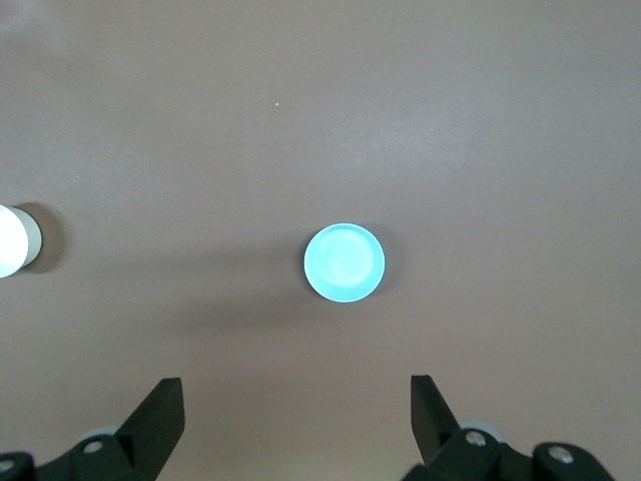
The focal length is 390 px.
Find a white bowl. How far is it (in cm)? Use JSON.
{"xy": [11, 242], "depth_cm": 58.9}
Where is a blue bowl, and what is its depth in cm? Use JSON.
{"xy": [345, 264], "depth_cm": 61.7}
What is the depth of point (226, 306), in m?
0.647
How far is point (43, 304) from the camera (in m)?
0.664
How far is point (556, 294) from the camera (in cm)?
61.3
